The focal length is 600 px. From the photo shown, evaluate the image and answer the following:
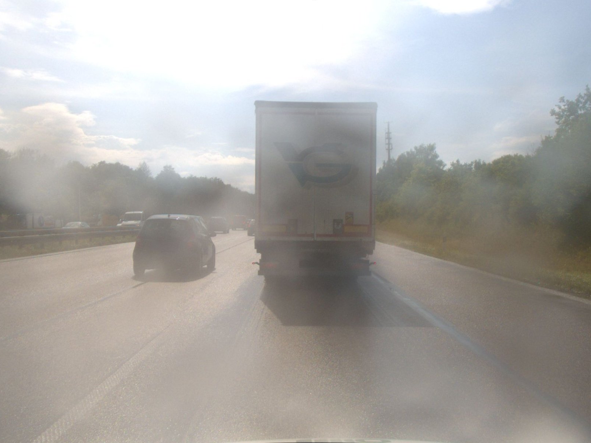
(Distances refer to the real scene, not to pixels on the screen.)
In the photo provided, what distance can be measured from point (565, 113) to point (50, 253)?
2743 cm

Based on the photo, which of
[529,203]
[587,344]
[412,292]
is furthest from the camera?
[529,203]

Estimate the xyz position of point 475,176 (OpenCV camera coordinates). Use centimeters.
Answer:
(1537, -370, 5060)

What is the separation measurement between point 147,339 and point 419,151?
22.5 feet

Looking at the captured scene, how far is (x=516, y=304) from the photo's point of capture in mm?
10788

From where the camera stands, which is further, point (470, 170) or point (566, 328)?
point (470, 170)

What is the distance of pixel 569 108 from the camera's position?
32479 mm

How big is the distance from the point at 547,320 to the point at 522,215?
2747 centimetres

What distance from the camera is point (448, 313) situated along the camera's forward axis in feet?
32.3

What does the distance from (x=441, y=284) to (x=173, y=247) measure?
21.8ft

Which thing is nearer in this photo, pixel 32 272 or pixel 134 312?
pixel 134 312

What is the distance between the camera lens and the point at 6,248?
82.9 ft

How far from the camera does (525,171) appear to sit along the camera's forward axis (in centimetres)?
3896

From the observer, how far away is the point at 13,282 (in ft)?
44.5

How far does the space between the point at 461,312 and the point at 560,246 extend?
20.4 m

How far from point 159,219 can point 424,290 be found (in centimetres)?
679

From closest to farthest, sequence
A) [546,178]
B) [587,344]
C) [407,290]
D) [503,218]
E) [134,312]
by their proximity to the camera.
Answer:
[587,344]
[134,312]
[407,290]
[546,178]
[503,218]

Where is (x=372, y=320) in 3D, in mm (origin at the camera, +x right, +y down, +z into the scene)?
(1183, 1451, 9145)

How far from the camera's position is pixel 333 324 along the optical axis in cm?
858

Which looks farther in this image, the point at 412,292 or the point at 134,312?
the point at 412,292

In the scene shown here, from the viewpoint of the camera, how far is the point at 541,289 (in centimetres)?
1318

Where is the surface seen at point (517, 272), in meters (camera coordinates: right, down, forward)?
(6.51, 1.44, 17.34)

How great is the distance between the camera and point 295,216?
12568 millimetres
